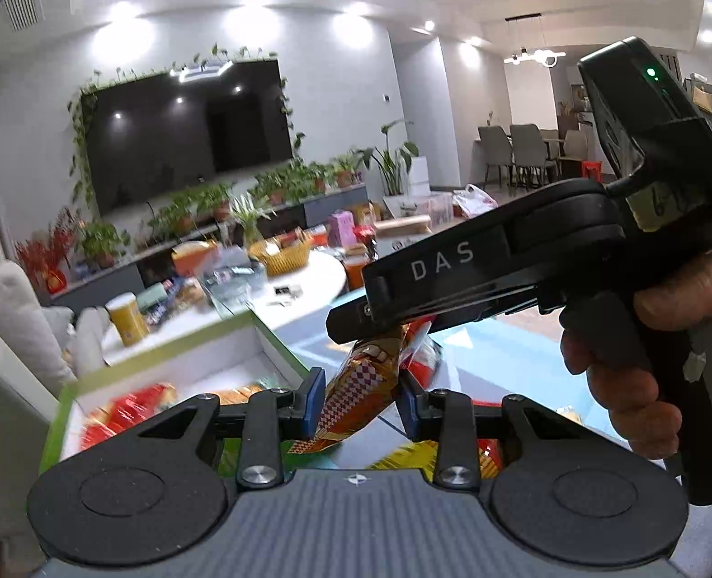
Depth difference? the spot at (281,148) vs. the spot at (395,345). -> Close to 2.4 metres.
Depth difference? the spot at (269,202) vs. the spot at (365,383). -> Close to 2.4 metres.
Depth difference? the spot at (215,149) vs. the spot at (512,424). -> Close to 2.1 metres.
